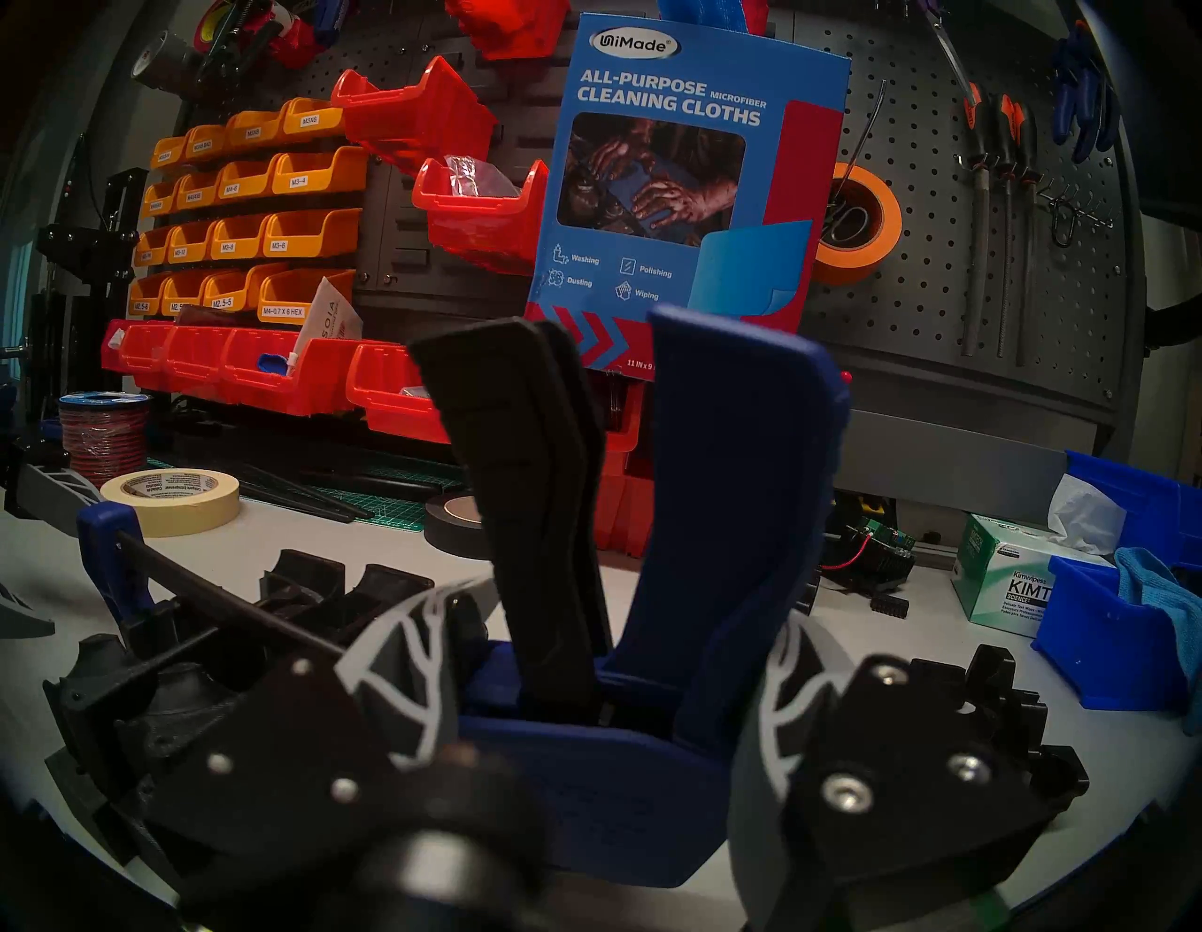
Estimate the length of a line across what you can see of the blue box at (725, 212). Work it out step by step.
Actual size ≈ 17.6 cm
Opposite edges: (550, 177), (820, 231)
Apparent size = sqrt((820 - 550)^2 + (231 - 177)^2) = 275 px
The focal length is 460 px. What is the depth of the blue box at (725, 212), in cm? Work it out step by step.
Distance = focal length * actual size / apparent size = 460 * 17.6 / 275 = 29.4 cm
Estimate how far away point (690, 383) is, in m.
0.071
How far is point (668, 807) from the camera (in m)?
0.096
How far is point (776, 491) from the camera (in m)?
0.071
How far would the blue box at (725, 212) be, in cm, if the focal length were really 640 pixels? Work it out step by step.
Distance = focal length * actual size / apparent size = 640 * 17.6 / 275 = 41.0 cm
